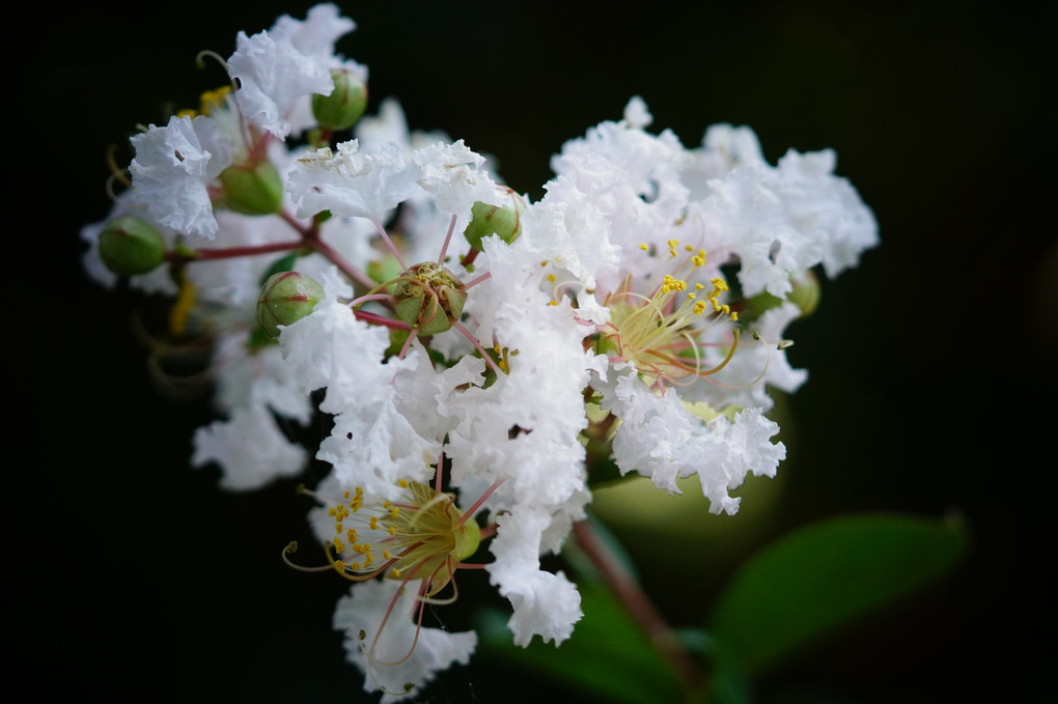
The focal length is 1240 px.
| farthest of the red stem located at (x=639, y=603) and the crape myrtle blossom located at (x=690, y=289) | red stem |
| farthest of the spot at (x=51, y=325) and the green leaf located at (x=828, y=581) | spot at (x=51, y=325) |
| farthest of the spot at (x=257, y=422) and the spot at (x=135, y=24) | spot at (x=135, y=24) |
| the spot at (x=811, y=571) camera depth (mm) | 162 |
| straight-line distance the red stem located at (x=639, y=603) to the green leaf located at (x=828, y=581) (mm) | 25 |
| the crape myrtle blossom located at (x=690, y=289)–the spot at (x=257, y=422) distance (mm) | 54 |
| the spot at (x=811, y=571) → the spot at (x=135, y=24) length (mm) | 143 |
